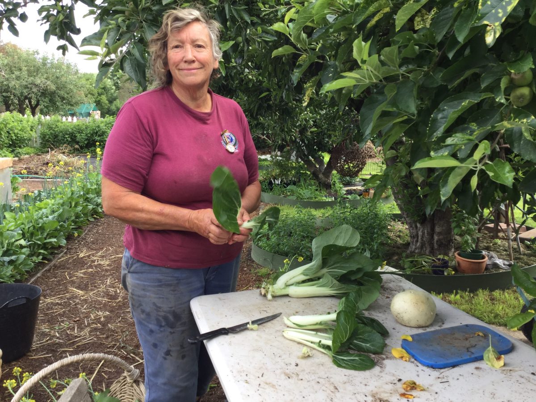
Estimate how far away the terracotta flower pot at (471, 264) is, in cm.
454.7
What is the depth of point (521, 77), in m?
1.020
